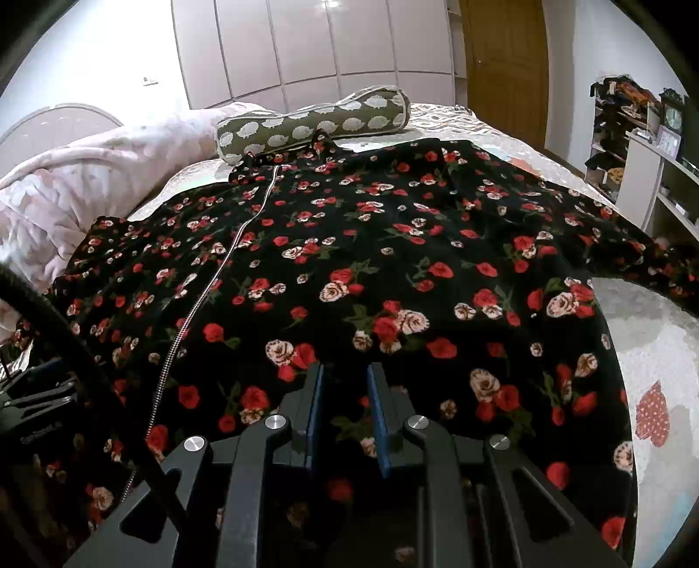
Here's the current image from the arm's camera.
Compare the depth of the point at 158,315 and the point at 454,353. Which is farther? Probably the point at 158,315.
Which sits in front relative to the camera, the point at 456,190 or the point at 241,132? The point at 456,190 is closer to the camera.
Work out how far the point at 518,400 is from the camera's viewpoint. In centimeters, please. The depth is 9.4 centimeters.
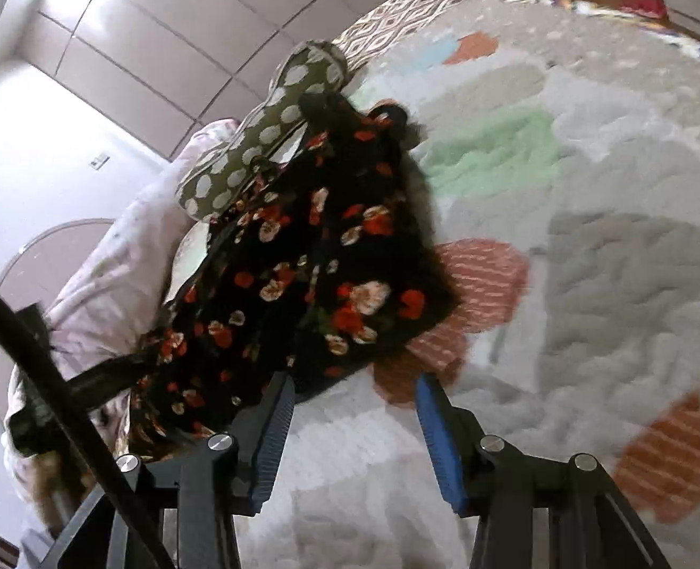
Compare the depth of the point at 420,459 and the point at 120,156. Which is farther? Probably the point at 120,156.
Which sits in front relative to the camera, the point at 345,264 or the point at 255,495? The point at 255,495 is closer to the camera.
Work out how far the point at 126,84 is from the camera's viewpoint. In centimeters, please. The depth is 154.0 centimeters.
